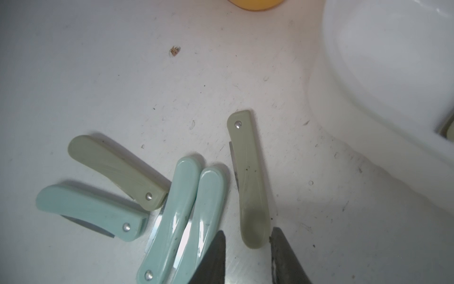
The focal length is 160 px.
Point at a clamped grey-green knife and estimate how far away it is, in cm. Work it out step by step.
Pixel: (254, 211)
Edge pixels: (236, 181), (263, 177)
Span in pixels = √((263 - 236)² + (181 - 177)²) = 27 px
Actual span ≈ 2.1 cm
Depth = focal length × actual span / span in pixels = 160 × 2.1 / 27 = 12.4 cm
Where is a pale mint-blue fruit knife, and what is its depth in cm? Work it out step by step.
Pixel: (106, 216)
Edge pixels: (85, 226), (97, 195)
Span in pixels = √((97 - 85)² + (226 - 195)²) = 33 px
Actual span ≈ 2.7 cm
Depth = focal length × actual span / span in pixels = 160 × 2.7 / 33 = 13.1 cm
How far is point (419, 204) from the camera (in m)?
0.118
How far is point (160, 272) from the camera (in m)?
0.118
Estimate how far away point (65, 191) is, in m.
0.134
